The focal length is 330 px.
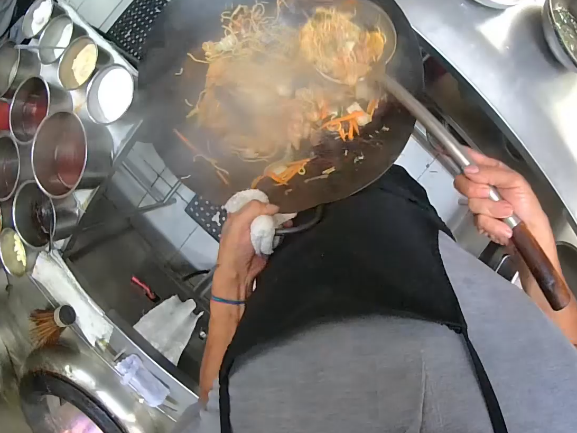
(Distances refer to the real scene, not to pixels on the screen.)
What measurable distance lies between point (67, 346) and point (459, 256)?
0.951 m

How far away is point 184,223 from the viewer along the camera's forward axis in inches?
56.90

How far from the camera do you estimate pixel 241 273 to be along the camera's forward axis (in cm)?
42.0

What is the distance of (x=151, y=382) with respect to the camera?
2.004ft

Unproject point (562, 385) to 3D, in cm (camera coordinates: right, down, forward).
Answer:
(19.6, 12.9, 15.0)

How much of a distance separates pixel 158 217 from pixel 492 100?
1426 millimetres

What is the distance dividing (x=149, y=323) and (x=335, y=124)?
2.086ft

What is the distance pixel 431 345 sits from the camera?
20.7cm

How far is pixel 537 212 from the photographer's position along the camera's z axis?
11.26 inches

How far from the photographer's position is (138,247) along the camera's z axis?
3.685 ft

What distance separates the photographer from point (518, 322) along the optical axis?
0.210 m

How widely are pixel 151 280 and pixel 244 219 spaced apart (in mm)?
689

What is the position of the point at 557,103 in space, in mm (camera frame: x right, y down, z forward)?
(578, -239, 493)

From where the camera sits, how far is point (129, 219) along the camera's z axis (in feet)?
4.334

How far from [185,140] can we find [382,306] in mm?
373

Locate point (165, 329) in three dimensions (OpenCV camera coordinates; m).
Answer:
(-0.318, 0.289, 0.759)

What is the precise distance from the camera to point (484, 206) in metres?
0.314
